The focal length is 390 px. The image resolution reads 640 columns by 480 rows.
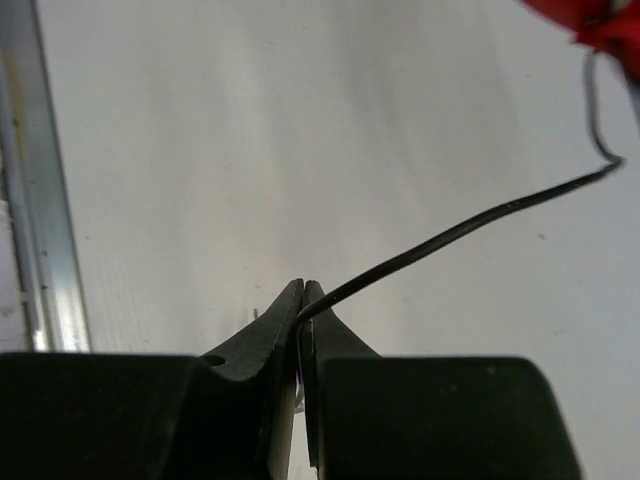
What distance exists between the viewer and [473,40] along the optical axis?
1.556 ft

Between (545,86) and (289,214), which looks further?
(545,86)

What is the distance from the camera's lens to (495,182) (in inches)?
17.77

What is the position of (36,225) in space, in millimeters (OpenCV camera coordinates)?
(-236, -17, 321)

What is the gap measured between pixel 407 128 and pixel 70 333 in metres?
0.376

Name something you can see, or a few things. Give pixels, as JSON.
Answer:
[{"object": "black cable", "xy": [450, 235]}]

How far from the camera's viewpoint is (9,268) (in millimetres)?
305

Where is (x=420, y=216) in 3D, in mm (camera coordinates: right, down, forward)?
(107, -31, 417)

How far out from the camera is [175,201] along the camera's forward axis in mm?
350

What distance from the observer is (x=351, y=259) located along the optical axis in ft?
1.272

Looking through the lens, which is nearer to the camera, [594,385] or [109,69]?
[109,69]

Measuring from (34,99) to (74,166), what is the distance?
0.070 metres

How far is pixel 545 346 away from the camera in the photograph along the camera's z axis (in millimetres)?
436

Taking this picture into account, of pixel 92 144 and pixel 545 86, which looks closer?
pixel 92 144

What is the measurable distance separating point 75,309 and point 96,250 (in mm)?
50

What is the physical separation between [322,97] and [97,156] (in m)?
0.221

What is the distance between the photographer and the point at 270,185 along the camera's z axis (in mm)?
376

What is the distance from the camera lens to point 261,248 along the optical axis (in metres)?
0.365
